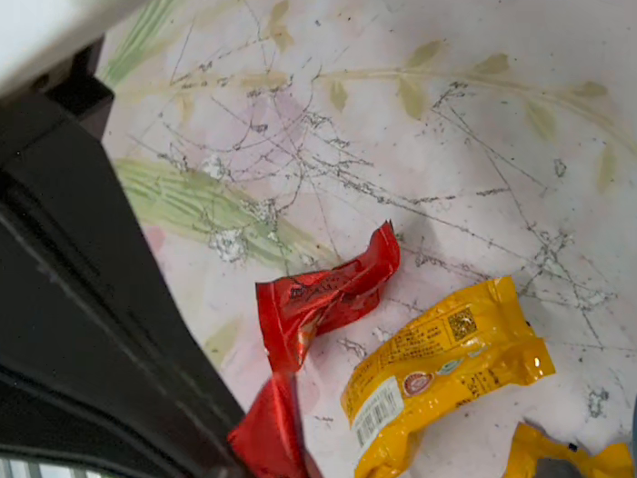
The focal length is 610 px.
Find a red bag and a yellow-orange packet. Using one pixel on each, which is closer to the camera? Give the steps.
Red bag: pixel (310, 303), depth ≈ 31.8 cm
Yellow-orange packet: pixel (467, 348), depth ≈ 28.3 cm
Compare the depths: 28.3 < 31.8
Closer to the camera: yellow-orange packet
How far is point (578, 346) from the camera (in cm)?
30.2
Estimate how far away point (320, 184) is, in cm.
37.1
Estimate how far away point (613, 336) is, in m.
0.298
